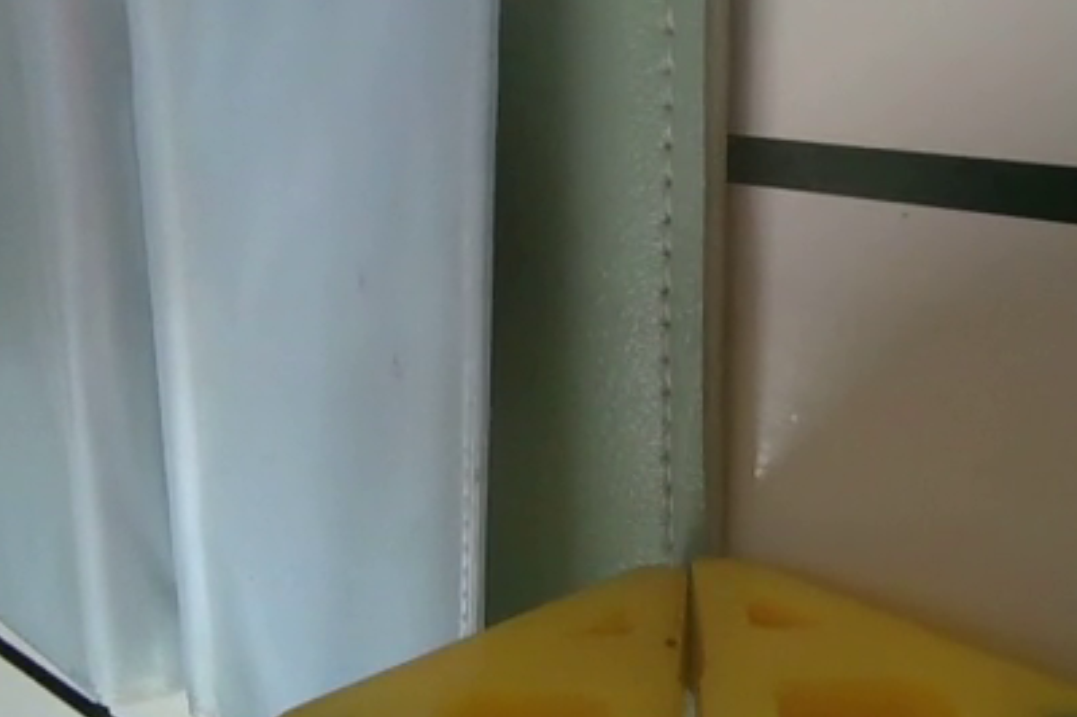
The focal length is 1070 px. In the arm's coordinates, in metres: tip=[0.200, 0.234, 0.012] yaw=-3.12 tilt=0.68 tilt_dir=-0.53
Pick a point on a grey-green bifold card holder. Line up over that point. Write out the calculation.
Grey-green bifold card holder: at (607, 305)
Going straight down, the gripper lands at: (711, 603)
Offset right in the image ≈ -0.006 m
Offset up in the image ≈ 0.028 m
Image right, in the arm's axes = (cos(yaw), sin(yaw)) = (cos(-3.12), sin(-3.12)) = (-1.000, -0.022)
Image up, in the arm's axes = (-sin(yaw), cos(yaw)) = (0.022, -1.000)
Move = offset right * image right + offset up * image up = -0.006 * (-1.000, -0.022) + 0.028 * (0.022, -1.000) = (0.007, -0.028) m
Goal = tip + move = (0.200, 0.234) + (0.007, -0.028) = (0.207, 0.206) m
Distance to move = sqrt(0.007^2 + (-0.028)^2) = 0.029 m
Lined up to begin with (within 0.02 m)? 0.029 >= 0.02, so no
